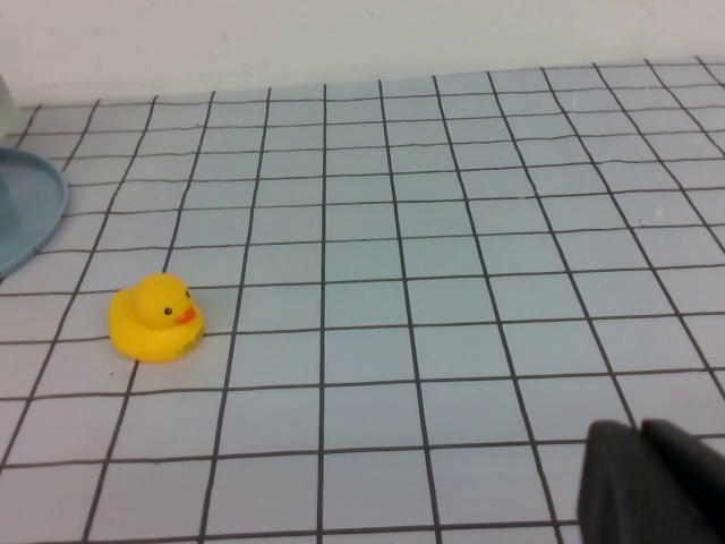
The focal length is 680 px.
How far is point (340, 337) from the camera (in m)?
0.345
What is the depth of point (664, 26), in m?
0.555
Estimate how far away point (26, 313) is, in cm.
36.1
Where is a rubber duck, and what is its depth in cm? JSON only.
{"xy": [154, 316], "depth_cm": 31.9}
